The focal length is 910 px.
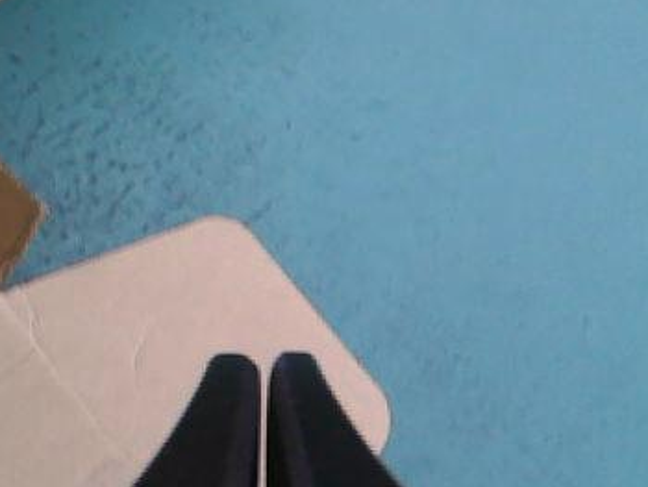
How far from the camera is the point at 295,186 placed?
40.3 centimetres

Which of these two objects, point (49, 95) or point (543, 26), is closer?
point (49, 95)

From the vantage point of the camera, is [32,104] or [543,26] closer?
[32,104]

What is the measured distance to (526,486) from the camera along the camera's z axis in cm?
42.5

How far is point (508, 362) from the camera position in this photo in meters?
0.43

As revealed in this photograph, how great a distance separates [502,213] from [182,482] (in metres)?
0.37

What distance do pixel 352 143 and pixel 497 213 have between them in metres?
0.08

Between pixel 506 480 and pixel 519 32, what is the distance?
211 mm

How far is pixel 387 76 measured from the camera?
0.43 m

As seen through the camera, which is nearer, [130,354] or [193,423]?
[193,423]

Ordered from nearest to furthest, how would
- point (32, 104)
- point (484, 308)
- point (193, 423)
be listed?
1. point (193, 423)
2. point (32, 104)
3. point (484, 308)

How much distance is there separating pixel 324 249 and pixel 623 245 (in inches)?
6.07

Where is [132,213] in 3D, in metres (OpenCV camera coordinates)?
(-0.080, -0.012, 0.375)

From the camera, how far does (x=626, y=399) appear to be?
44.9cm

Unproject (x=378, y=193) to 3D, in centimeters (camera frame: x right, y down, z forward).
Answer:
(2.5, -2.3, 41.7)

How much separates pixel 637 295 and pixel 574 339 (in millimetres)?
43

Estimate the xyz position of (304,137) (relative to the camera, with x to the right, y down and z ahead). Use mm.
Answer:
(-9, -47, 407)

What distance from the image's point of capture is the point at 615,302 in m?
0.45

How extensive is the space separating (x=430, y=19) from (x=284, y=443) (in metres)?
0.37

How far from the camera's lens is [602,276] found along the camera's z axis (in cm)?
45.3

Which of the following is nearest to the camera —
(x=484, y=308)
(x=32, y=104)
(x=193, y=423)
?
(x=193, y=423)

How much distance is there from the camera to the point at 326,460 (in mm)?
92

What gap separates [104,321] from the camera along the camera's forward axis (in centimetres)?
36.6
